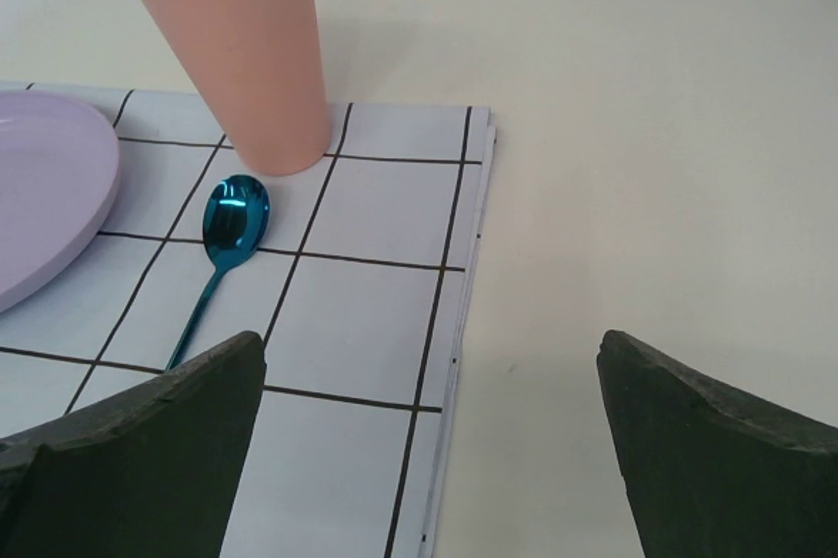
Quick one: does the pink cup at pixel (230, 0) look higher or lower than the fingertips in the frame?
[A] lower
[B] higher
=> [B]
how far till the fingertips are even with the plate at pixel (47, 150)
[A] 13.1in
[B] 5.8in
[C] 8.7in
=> [C]
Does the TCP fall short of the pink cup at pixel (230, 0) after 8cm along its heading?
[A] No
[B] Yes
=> [B]
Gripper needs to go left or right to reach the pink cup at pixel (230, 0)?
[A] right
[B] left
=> [B]
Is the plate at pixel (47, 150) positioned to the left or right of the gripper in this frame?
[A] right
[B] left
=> [B]
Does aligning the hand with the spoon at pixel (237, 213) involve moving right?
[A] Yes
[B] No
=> [B]
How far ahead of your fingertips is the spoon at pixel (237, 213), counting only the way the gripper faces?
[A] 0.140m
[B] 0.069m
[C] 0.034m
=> [A]
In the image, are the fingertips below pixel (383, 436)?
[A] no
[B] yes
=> [A]
